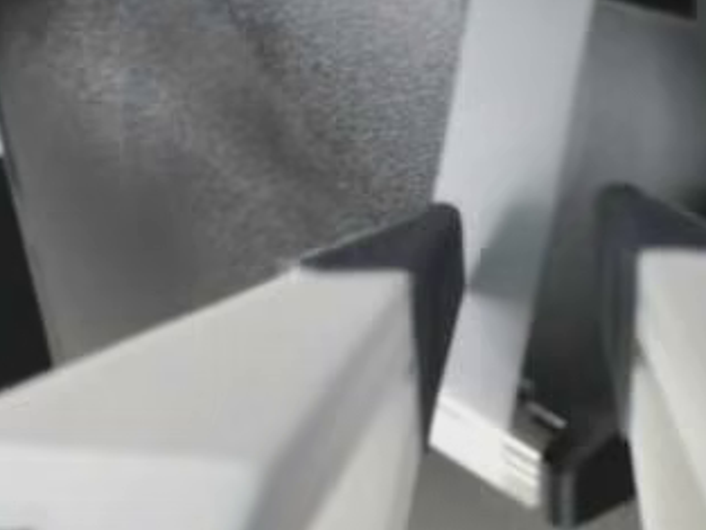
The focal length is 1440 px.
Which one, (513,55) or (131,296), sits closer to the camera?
(513,55)

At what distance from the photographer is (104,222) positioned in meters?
0.396

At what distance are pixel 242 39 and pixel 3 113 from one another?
14.6 cm

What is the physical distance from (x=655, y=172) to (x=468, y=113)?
24 mm

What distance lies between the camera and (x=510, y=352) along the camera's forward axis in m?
0.159

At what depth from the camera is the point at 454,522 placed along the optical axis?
0.307 m

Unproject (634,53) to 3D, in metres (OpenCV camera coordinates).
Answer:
(0.033, -0.025, 0.164)

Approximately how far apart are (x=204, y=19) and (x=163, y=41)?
22mm

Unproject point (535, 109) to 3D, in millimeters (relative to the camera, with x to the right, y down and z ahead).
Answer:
(20, -17, 156)

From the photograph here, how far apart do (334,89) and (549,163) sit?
13.2 cm

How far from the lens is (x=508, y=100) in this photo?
15.8 cm

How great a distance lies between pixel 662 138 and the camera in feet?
0.543

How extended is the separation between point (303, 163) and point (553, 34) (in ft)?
0.500

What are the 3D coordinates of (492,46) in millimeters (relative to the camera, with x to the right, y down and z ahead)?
(16, -24, 159)

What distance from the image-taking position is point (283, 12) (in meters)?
0.287

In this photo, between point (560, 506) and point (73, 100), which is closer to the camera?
point (560, 506)

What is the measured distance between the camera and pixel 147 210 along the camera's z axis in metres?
0.372

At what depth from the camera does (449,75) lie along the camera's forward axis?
25.2 centimetres

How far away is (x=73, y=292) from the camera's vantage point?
43.2 centimetres
